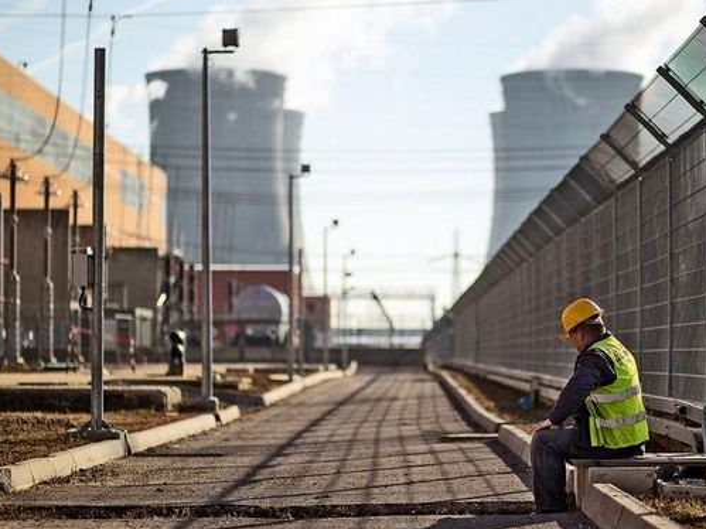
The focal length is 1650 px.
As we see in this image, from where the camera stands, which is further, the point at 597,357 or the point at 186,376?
the point at 186,376

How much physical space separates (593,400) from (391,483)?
3.23 metres

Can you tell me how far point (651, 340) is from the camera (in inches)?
620

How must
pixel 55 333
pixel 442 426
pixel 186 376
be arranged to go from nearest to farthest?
pixel 442 426, pixel 186 376, pixel 55 333

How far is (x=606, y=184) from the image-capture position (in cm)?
1828

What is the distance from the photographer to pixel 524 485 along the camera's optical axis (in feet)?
43.0

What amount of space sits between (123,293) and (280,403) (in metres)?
36.6

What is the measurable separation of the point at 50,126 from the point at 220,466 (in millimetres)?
62525

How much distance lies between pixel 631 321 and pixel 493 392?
2060 cm

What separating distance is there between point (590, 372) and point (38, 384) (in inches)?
781

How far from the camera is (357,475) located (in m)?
14.2

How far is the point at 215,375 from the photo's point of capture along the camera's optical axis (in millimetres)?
47558

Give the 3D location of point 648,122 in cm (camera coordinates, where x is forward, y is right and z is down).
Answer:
(1475, 265, -127)

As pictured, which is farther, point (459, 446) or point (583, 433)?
point (459, 446)

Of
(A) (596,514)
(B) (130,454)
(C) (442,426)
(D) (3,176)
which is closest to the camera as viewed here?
(A) (596,514)

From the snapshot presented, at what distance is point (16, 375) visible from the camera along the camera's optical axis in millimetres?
34645

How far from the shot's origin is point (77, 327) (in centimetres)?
5055

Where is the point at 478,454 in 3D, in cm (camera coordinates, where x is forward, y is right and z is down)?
(1728, 132, 199)

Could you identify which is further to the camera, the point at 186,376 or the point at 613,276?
the point at 186,376

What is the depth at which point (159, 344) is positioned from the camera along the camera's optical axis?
7732 centimetres

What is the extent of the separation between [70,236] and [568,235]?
36026 millimetres

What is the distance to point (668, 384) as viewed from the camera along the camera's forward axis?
14591 mm

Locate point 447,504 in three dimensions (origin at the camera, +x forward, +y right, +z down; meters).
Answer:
(11.45, 0.66, 1.66)
